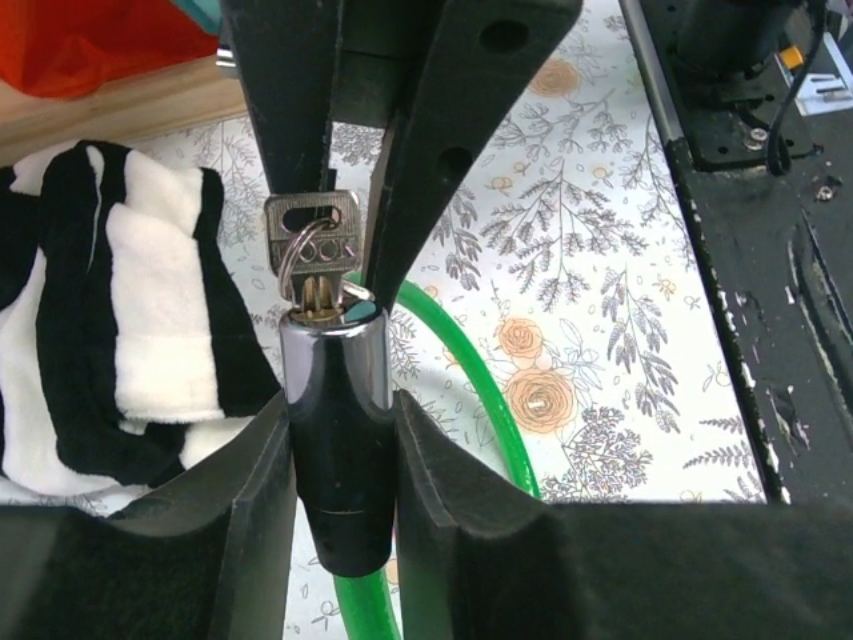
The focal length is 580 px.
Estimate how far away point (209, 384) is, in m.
0.333
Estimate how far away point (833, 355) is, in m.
0.321
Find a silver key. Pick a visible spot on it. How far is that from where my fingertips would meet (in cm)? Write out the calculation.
Where the fingertips would meet: at (347, 398), depth ≈ 14.9 cm
Silver key: at (327, 252), depth ≈ 10.9 cm
Forward = object depth − fingertip depth = 10.9 − 14.9 = -4.0 cm
Right of the fingertips ≈ -0.3 cm
Down from the fingertips ≈ -3.3 cm
Total distance = √(forward² + right² + down²) = √((-4.0)² + (-0.3)² + (-3.3)²) = 5.2 cm
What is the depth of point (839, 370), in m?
0.317
